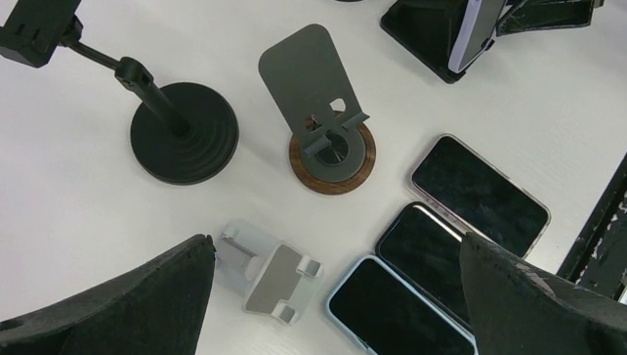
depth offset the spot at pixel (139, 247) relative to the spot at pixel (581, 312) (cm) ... 36.6
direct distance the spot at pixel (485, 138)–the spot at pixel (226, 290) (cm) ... 32.5
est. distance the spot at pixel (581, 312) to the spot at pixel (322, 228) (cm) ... 37.2
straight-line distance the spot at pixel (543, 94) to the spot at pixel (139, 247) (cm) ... 47.8
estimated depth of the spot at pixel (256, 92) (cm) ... 47.8
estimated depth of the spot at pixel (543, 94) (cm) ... 47.6
